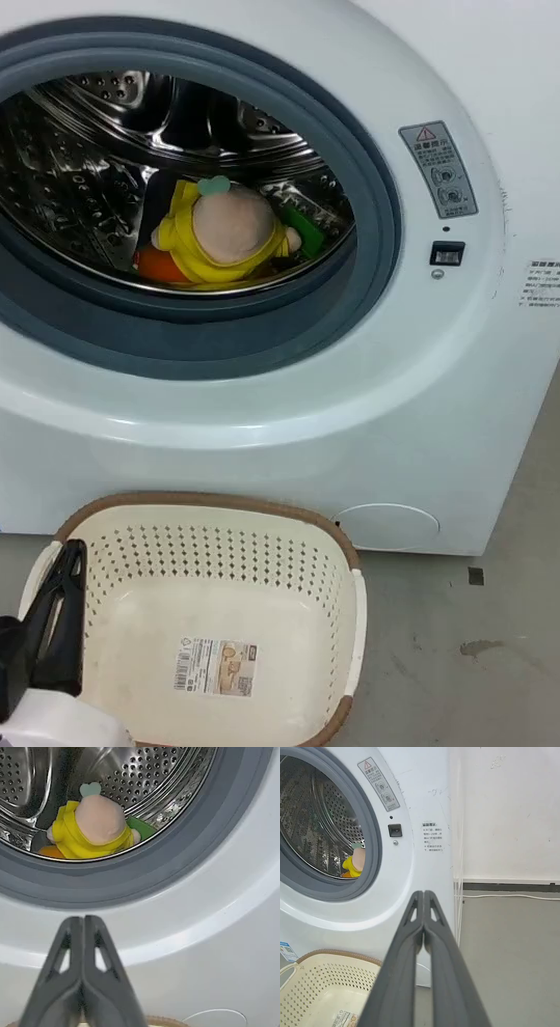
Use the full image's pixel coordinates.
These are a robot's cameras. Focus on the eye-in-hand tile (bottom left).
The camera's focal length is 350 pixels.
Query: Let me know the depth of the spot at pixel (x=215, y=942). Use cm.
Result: 42.6
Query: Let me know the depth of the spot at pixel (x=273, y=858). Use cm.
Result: 39.7
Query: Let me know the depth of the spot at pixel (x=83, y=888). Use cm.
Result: 38.4
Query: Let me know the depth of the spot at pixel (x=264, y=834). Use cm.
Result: 38.1
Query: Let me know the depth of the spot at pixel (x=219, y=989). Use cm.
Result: 47.8
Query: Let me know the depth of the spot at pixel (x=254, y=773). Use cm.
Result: 34.0
